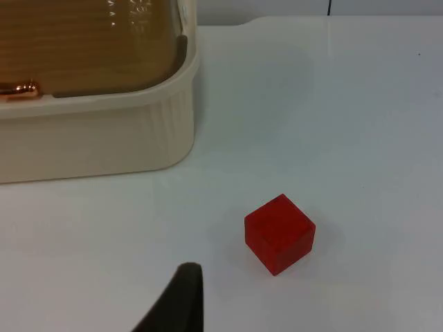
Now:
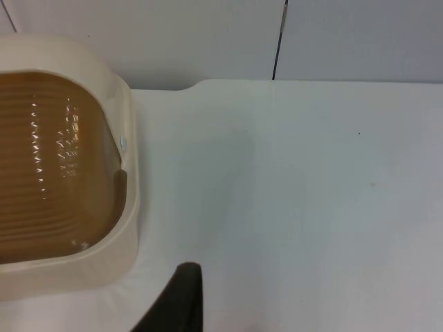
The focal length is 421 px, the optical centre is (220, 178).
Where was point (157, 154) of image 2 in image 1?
[213, 72]
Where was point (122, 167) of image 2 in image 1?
[183, 33]
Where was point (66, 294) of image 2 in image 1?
[122, 174]
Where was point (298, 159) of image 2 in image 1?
[356, 75]
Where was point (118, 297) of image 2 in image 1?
[172, 178]
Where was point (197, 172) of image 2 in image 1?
[252, 85]
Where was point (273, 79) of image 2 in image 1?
[328, 15]
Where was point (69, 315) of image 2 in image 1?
[125, 190]
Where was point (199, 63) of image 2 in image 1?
out of view
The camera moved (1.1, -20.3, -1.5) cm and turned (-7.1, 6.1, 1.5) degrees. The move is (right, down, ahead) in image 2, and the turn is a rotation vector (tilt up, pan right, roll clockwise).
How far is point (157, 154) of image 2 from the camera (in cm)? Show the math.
In image 1: (213, 72)
Lens distortion: small
Without the rotation = (213, 72) rotated by (7.1, -6.1, -1.5) degrees = (163, 14)
Parallax in y = 14 - 154 = -140 px
Pixels from centre = 14 - 178 = -164 px
Depth = (focal length × move down - pixels from centre × move ahead) / parallax = (421 × (-20.3) - (-164) × (-1.5)) / (-140) = (-8546.3 - 246) / (-140) = -8792.3 / (-140) = 62.8 cm
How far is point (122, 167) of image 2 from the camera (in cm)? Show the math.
In image 1: (183, 33)
Lens distortion: small
Without the rotation = (183, 33) rotated by (7.1, -6.1, -1.5) degrees = (129, -30)
Parallax in y = -30 - 167 = -197 px
Pixels from centre = -30 - 178 = -208 px
Depth = (focal length × move down - pixels from centre × move ahead) / parallax = (421 × (-20.3) - (-208) × (-1.5)) / (-197) = (-8546.3 - 312) / (-197) = -8858.3 / (-197) = 45.0 cm
